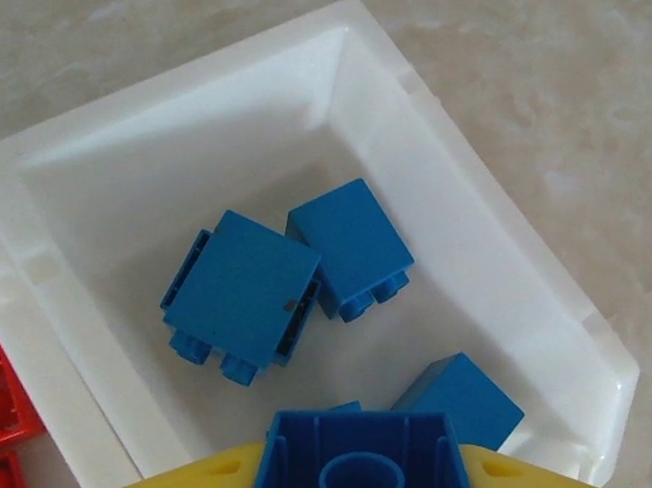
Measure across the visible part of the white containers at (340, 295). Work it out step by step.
Actual size: about 13.2 cm
Endpoints: (43, 417), (526, 220)
Apparent size = sqrt((526 - 43)^2 + (417 - 220)^2) = 522 px
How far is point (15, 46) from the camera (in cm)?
21.4
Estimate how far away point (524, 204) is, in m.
0.239
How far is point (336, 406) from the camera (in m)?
0.194
